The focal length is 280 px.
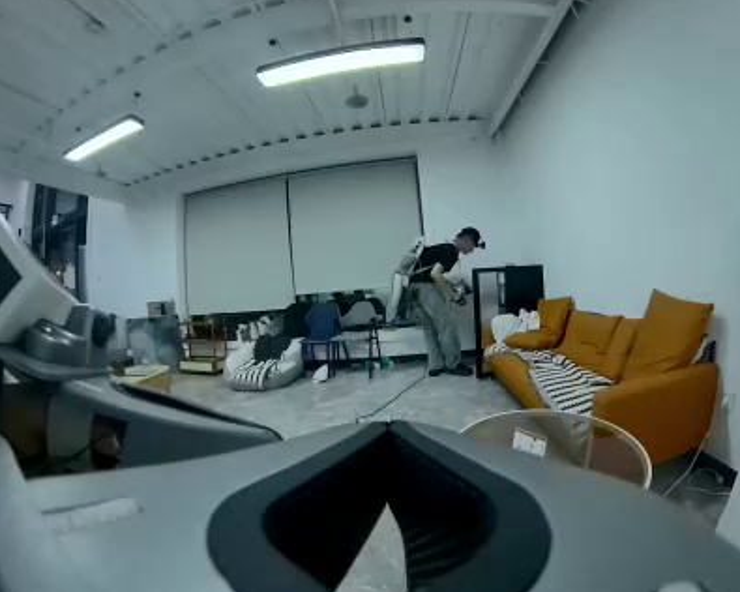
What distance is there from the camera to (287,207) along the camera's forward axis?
3553mm

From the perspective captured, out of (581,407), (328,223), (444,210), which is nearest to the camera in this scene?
(581,407)

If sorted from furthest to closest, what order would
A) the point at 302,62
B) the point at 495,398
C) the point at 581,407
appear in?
the point at 495,398
the point at 302,62
the point at 581,407

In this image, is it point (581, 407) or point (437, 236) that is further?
point (437, 236)

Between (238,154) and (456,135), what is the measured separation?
2844 millimetres

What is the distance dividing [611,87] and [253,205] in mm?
3918

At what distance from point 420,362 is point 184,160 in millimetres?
4087

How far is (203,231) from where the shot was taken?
374.8 cm

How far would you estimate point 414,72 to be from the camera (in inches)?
81.39

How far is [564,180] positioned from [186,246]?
4666 mm

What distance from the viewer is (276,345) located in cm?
323.1

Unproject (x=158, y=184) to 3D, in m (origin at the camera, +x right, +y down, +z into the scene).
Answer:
(-3.279, -1.669, 3.644)

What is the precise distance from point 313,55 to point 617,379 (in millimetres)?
2556

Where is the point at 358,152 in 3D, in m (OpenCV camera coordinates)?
(-0.151, -1.730, 3.183)

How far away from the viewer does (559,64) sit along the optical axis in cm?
144.2

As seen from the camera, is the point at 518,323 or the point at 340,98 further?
the point at 340,98

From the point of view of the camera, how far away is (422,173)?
3.116 meters

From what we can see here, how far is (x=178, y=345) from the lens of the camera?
359.3 centimetres

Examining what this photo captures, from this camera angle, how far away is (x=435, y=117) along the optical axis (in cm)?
288.5

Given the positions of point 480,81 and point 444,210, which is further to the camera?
point 444,210

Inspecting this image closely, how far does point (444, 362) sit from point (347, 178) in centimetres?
249.3

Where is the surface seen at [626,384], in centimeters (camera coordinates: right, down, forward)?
(90.6, 33.1, 76.5)

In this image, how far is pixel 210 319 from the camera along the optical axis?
3.661 m
